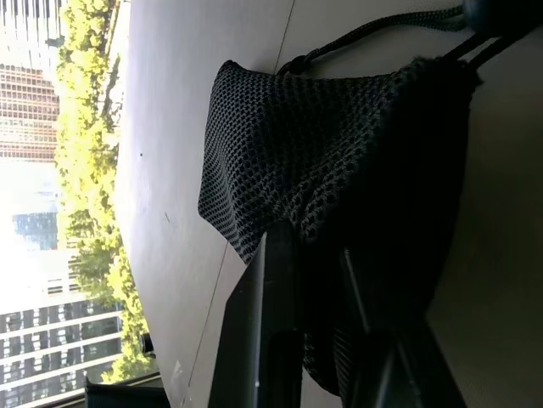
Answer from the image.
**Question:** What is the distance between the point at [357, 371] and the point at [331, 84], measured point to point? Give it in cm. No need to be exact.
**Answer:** 9 centimetres or so.

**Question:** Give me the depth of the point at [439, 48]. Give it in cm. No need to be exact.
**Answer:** Roughly 9 centimetres.

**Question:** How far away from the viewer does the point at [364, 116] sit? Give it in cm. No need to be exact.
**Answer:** 9 centimetres or so.

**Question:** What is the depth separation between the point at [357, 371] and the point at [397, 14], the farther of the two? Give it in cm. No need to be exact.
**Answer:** 5 centimetres farther.

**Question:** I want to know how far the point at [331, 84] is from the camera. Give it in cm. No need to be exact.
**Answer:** About 12 centimetres.

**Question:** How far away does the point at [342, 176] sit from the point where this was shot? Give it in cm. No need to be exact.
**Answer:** I'd estimate 8 centimetres.

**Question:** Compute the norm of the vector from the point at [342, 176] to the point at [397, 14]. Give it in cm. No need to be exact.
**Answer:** ~7 centimetres

